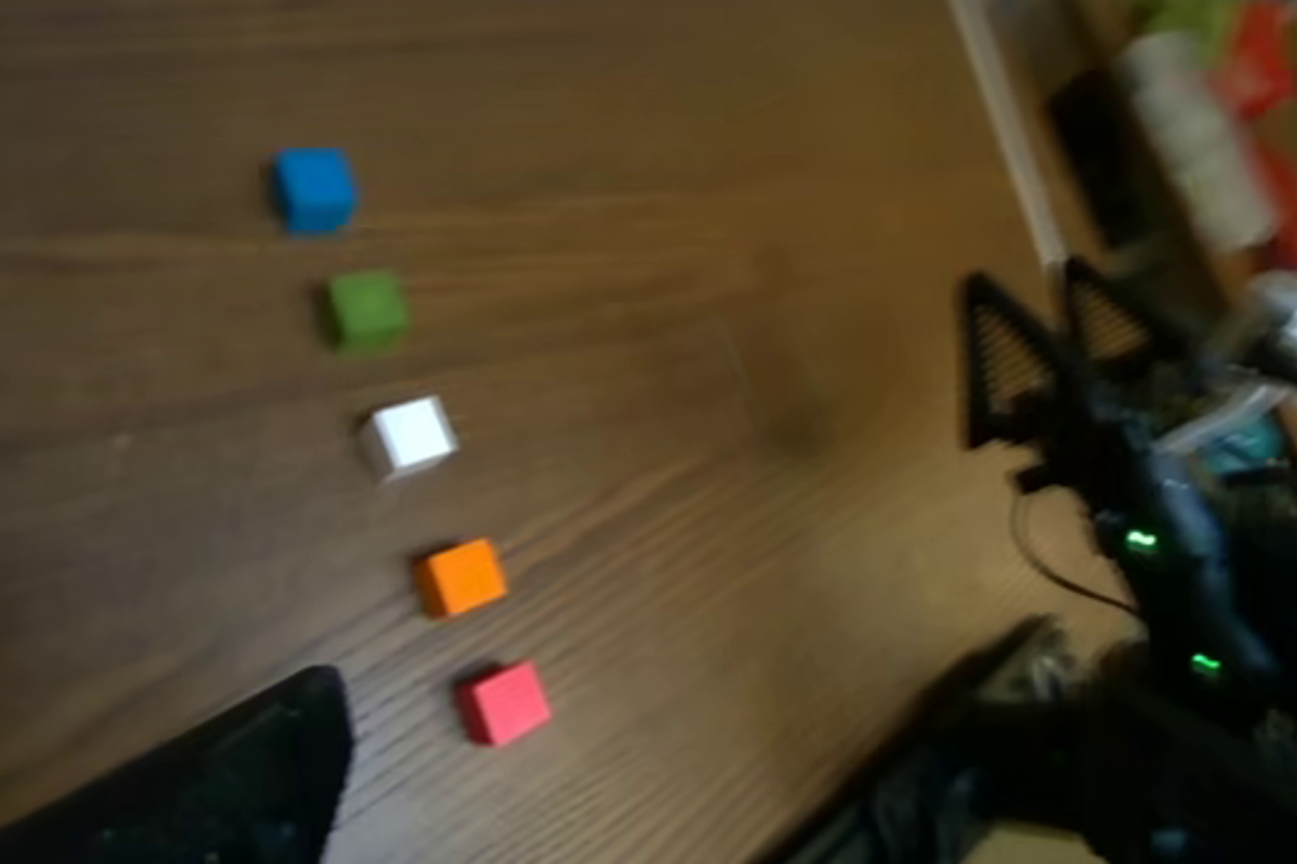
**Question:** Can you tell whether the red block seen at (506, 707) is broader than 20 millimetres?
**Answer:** yes

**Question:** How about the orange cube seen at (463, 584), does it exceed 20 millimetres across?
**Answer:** yes

